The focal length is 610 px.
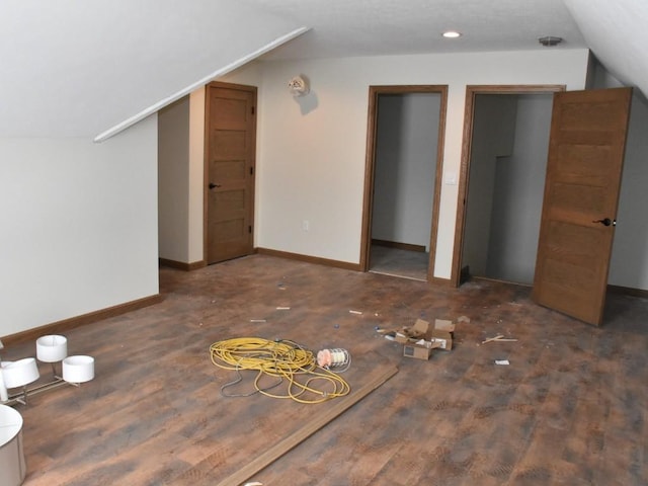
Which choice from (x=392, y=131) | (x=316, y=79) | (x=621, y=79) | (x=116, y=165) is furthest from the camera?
(x=392, y=131)

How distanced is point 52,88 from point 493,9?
112 inches

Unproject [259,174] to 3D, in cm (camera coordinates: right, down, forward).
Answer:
(-77, -82, 730)

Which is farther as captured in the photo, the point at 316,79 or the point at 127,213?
the point at 316,79

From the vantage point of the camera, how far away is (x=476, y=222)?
6918 mm

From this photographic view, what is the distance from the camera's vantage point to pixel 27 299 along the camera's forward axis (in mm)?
4219

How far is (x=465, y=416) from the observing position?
3.43m

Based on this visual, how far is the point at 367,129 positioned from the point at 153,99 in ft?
8.69

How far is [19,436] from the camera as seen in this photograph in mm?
2605

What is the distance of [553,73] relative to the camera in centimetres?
554

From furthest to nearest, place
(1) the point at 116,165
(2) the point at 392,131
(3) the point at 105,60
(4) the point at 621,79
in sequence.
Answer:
(2) the point at 392,131 → (4) the point at 621,79 → (1) the point at 116,165 → (3) the point at 105,60

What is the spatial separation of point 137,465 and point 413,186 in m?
5.99

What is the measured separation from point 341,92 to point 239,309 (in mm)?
2757

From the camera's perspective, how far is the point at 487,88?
229 inches

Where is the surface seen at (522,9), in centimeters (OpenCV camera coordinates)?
(130, -152, 397)

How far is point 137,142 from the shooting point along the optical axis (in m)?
4.83

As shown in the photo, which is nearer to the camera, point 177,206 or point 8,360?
point 8,360

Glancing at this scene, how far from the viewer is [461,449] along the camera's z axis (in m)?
3.08

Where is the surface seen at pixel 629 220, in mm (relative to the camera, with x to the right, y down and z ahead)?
(3088, -230, 6164)

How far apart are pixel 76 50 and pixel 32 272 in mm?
1641

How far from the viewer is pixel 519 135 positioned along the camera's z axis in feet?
25.3

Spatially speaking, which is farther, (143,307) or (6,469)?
(143,307)

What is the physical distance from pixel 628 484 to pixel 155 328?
3.28m
